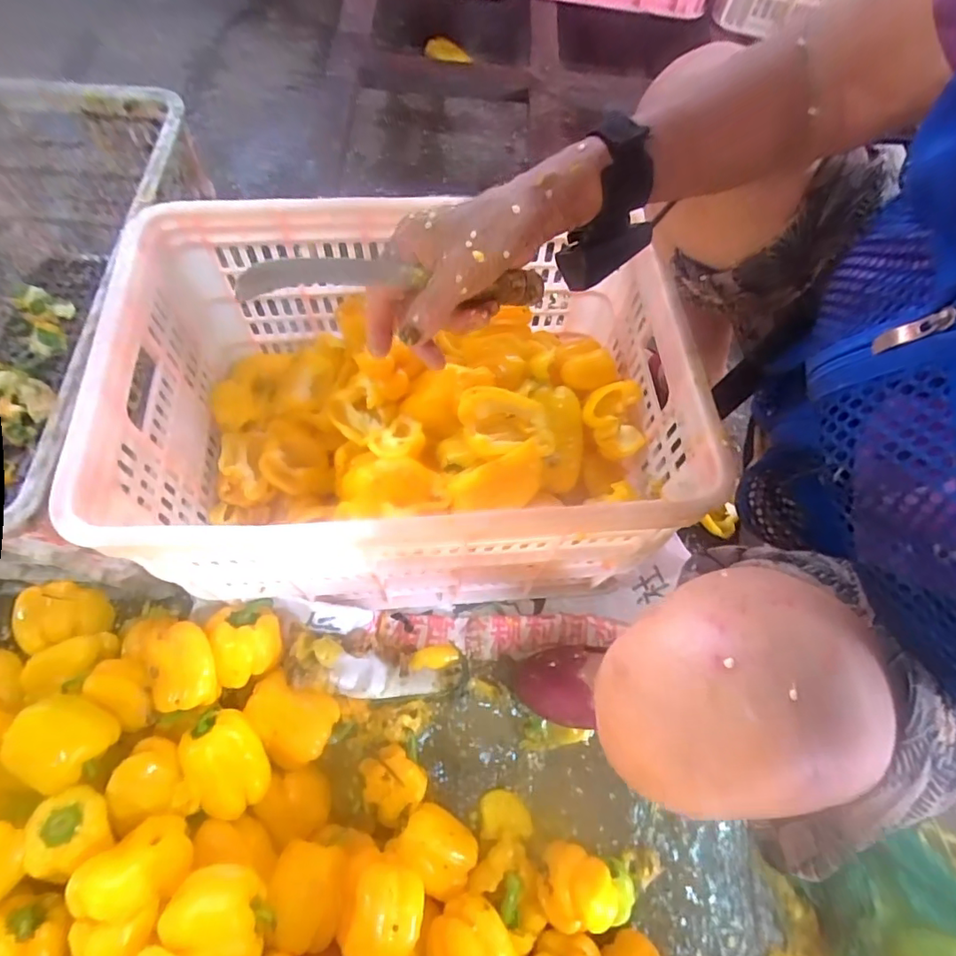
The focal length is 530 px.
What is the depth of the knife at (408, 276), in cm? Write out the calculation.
Edge pixels: (237, 278), (544, 284)
Physical span across the line of sight ~ 19.2 cm
Span in the image = sqrt((544 - 237)**2 + (284 - 278)**2) = 307 px
Distance = focal length * physical span / span in the image = 530 * 19.2 / 307 = 33.1 cm
